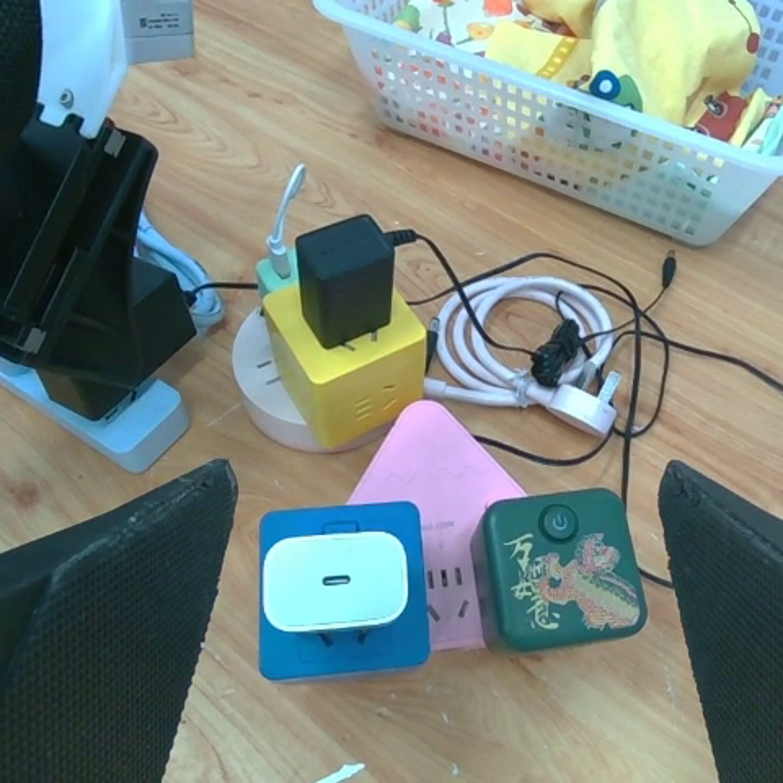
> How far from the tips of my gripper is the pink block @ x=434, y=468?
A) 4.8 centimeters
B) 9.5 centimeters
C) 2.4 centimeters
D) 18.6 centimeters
D
